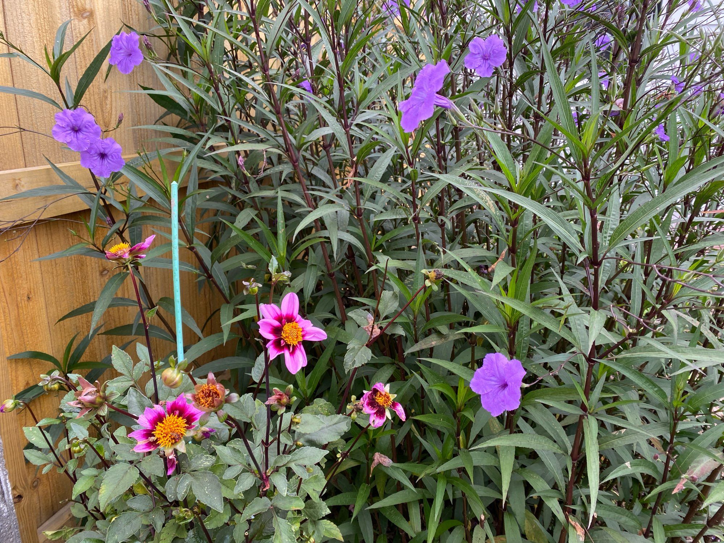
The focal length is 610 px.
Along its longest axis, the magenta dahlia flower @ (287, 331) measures seven centimetres.
